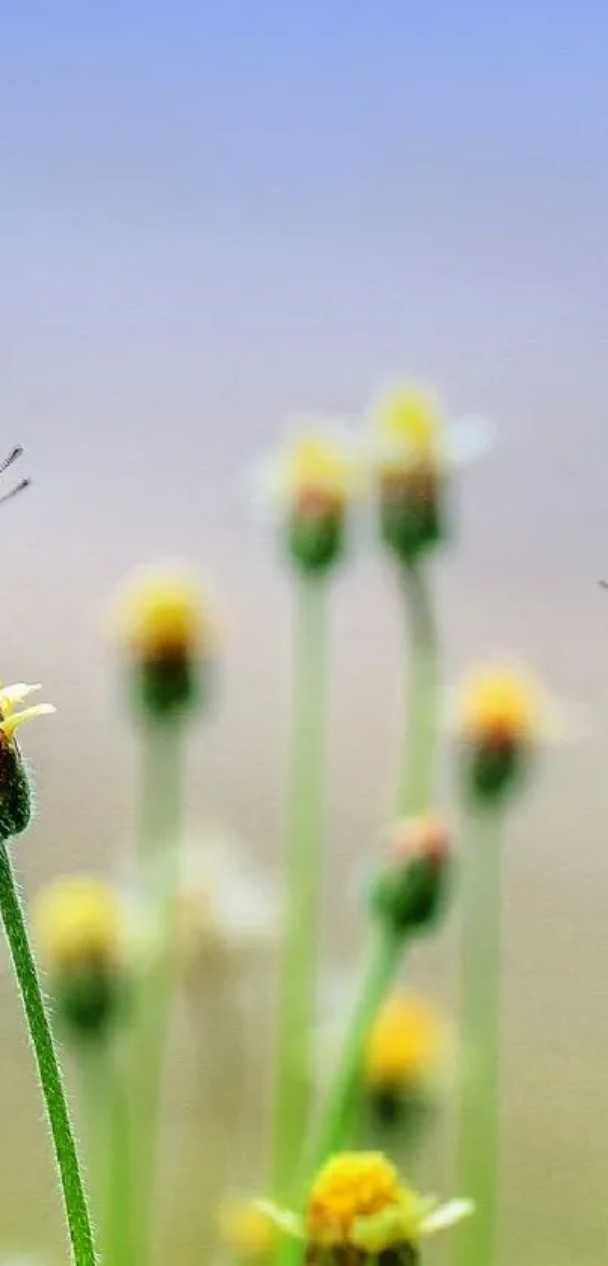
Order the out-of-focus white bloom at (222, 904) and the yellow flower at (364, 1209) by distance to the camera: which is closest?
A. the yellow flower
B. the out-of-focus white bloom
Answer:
A.
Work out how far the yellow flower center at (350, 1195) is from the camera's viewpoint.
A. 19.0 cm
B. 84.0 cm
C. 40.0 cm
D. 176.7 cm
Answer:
A.
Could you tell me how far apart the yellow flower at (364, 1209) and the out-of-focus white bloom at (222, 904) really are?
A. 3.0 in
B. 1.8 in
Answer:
A.
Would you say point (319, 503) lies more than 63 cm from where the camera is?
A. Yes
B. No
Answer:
B.
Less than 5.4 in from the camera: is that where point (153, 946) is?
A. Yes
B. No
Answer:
B.
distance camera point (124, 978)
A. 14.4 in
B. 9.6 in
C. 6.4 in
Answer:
B.
